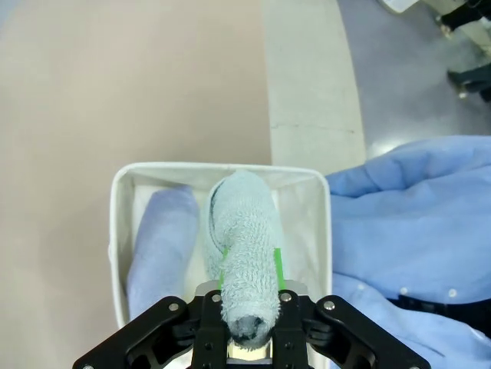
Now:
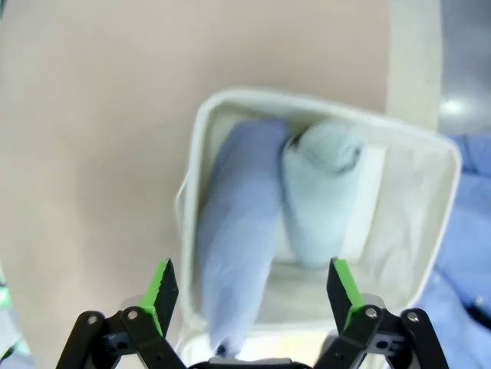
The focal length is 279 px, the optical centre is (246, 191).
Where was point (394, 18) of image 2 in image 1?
[310, 78]
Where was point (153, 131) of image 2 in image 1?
[91, 205]
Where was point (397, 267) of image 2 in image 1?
[306, 285]
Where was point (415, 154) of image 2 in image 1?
[298, 189]
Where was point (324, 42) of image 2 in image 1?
[213, 119]
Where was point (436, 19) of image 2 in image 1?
[350, 69]
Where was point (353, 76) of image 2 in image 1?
[240, 141]
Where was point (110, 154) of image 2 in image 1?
[62, 225]
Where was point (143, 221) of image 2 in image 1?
[92, 277]
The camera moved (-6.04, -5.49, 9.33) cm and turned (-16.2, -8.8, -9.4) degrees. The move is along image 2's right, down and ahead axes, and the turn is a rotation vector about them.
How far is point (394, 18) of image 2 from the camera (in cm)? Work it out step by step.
Same point in image 1: (310, 78)
Lens distortion: too large to triangulate
Depth by eye ~ 116.7 cm
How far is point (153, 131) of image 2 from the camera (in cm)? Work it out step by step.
Same point in image 1: (91, 205)
Lens distortion: too large to triangulate
Depth by eye ~ 32.1 cm
